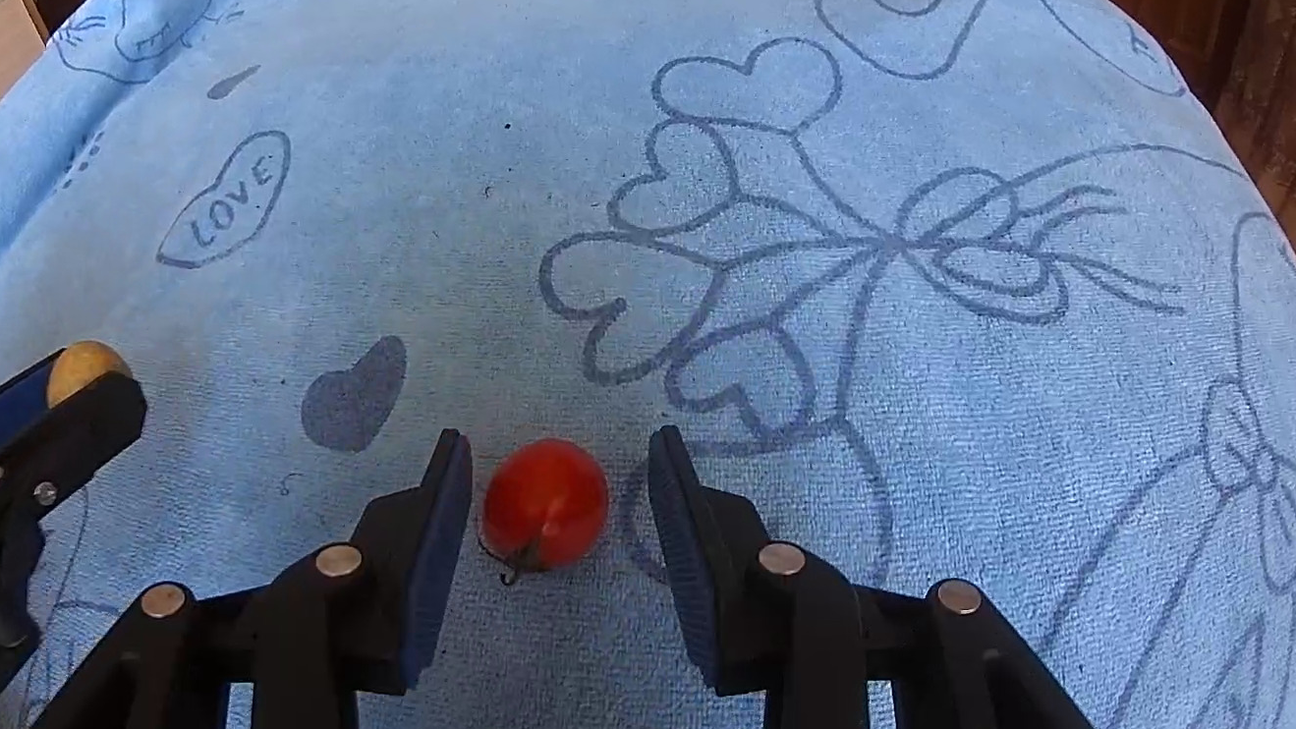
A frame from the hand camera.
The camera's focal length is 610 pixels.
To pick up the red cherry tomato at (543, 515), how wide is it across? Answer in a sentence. A gripper closing on the red cherry tomato at (543, 515) needs an opening of about 28 millimeters.
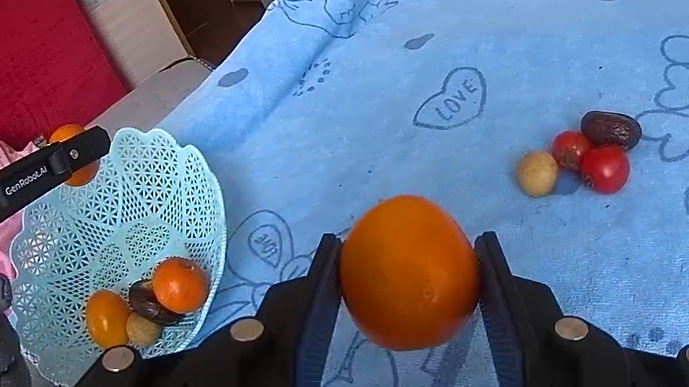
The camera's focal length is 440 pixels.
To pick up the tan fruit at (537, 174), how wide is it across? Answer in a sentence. A gripper closing on the tan fruit at (537, 174) needs an opening of about 27 millimeters.
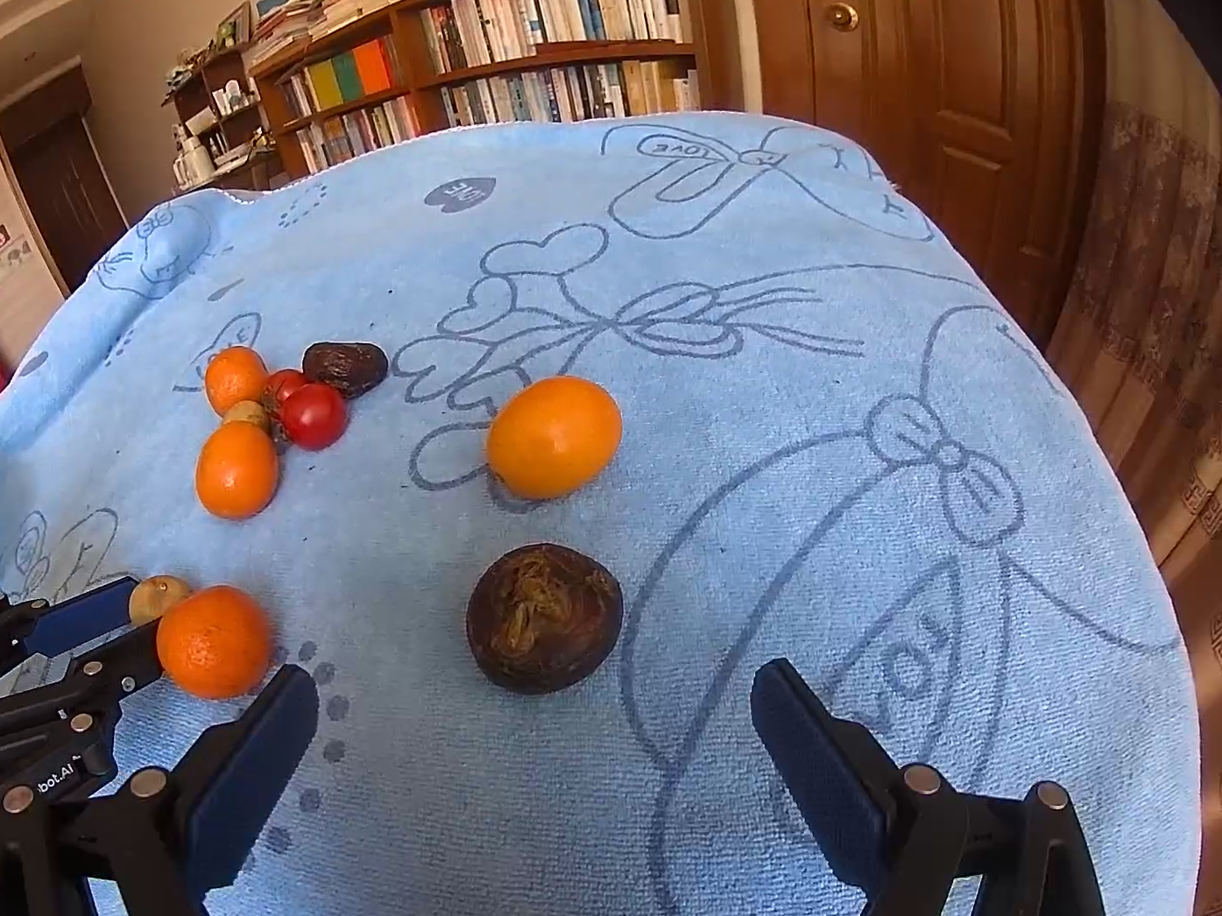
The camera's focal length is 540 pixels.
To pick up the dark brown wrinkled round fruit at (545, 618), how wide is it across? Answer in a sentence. A gripper closing on the dark brown wrinkled round fruit at (545, 618) needs an opening of about 39 millimeters.
